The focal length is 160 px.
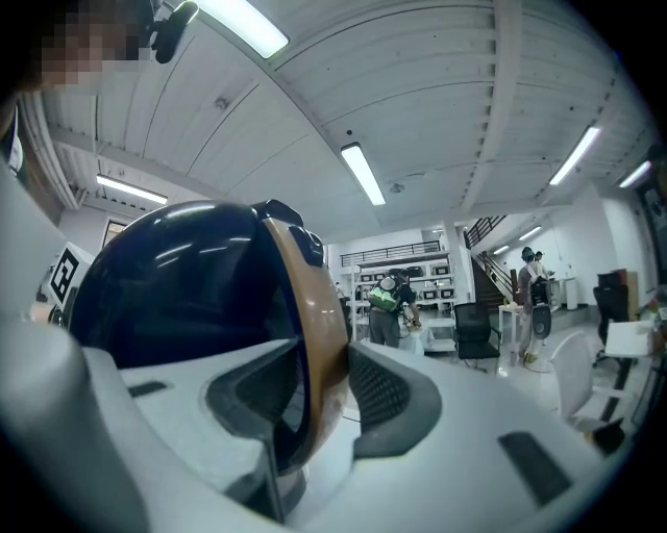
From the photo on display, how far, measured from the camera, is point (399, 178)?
204.9 centimetres

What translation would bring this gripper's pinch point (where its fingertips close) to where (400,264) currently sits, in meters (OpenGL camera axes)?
(1.463, 0.062, -2.773)

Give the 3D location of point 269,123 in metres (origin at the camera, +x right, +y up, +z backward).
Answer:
(-0.562, 1.428, -1.211)

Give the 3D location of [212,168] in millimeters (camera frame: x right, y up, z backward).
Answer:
(-1537, 1323, -1661)

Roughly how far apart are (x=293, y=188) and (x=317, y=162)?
64.3cm

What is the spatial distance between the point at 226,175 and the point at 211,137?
65.1cm

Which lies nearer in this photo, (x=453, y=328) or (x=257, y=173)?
(x=257, y=173)

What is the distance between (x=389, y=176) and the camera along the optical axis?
6.644 ft

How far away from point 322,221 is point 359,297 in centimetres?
179.2

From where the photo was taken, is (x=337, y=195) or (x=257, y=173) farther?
(x=337, y=195)

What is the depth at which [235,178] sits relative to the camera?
193.9cm

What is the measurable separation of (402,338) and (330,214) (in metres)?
2.495

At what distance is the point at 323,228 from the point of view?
3665mm

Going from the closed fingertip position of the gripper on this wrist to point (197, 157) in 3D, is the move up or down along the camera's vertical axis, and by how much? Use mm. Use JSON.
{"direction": "up", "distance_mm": 1427}

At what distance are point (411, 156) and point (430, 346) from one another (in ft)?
8.635

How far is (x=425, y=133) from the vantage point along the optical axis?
1266mm

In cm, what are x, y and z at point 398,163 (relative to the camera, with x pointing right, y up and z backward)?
(97.0, 135.0, -177.0)

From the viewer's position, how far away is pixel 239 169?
177.6cm

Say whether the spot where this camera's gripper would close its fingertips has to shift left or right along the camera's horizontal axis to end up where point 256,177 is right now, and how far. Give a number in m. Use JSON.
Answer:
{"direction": "left", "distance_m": 0.972}

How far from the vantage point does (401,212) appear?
9.879 ft

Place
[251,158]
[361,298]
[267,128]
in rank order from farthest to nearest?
[361,298]
[251,158]
[267,128]

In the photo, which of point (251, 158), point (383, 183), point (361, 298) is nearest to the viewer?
point (251, 158)

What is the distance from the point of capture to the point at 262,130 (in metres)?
1.285

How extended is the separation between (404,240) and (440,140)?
6767 millimetres

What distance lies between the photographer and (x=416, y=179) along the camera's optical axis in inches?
79.68

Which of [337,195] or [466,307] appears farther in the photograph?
[337,195]

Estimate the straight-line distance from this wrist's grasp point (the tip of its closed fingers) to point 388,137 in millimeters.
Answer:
2089
